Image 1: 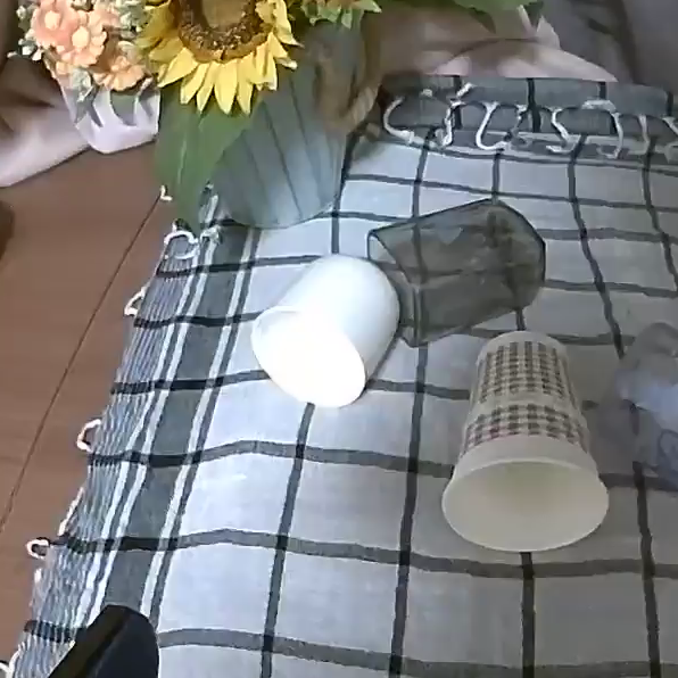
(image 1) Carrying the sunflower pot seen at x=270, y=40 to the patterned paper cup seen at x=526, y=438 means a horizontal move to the right in the frame.
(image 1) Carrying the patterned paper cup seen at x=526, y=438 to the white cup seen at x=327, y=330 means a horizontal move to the left in the frame.
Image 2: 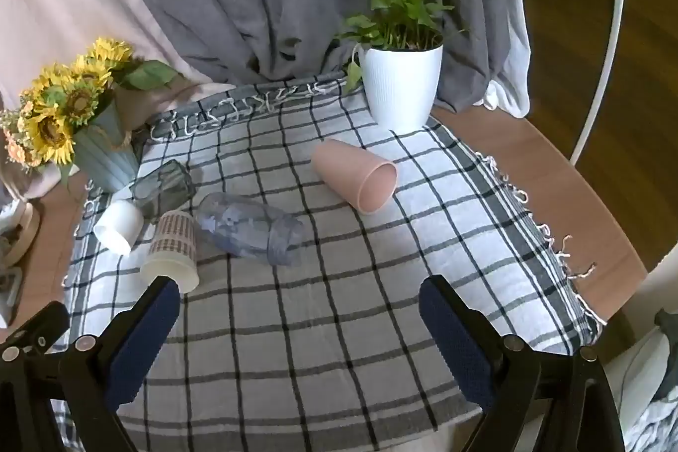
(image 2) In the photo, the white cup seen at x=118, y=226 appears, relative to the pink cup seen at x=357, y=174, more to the left.
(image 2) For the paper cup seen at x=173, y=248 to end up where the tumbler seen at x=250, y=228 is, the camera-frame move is 94 mm right, 26 mm up and 0 mm forward.
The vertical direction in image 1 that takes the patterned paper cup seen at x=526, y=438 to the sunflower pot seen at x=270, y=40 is up.
